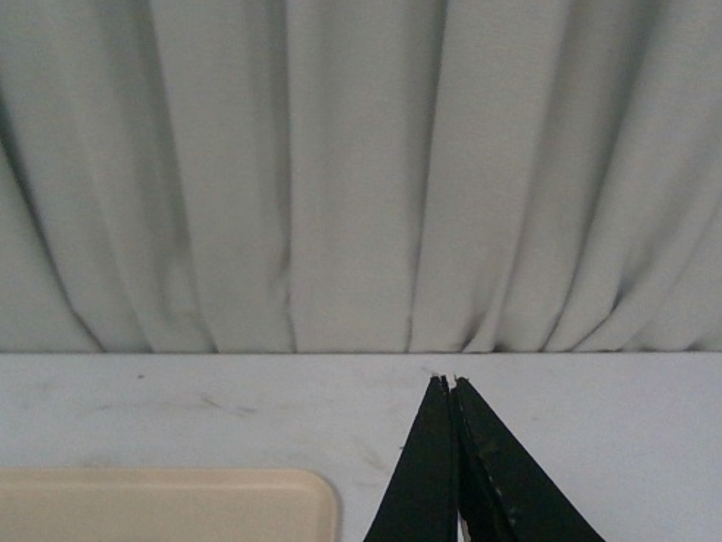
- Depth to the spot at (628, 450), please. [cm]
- 43.9 cm
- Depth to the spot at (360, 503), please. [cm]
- 40.4 cm
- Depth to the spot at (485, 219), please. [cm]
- 41.1 cm
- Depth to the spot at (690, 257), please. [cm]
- 43.8 cm
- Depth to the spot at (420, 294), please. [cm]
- 47.1 cm
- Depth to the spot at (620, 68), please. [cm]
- 37.0 cm
